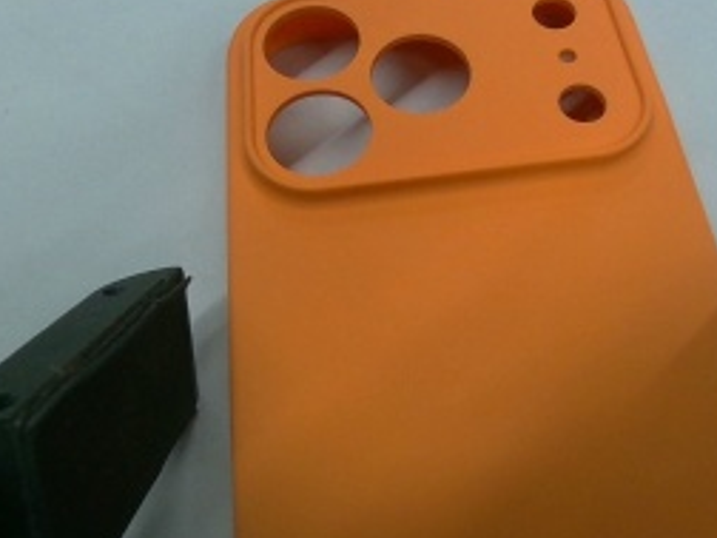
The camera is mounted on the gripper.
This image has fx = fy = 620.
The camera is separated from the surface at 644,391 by 8.3 centimetres.
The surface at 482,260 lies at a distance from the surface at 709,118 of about 5.8 centimetres.
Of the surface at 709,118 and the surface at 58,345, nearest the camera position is the surface at 58,345.
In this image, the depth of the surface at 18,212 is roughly 11.7 centimetres.
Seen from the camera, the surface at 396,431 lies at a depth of 8.5 centimetres.
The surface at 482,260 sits 9.3 centimetres from the camera.
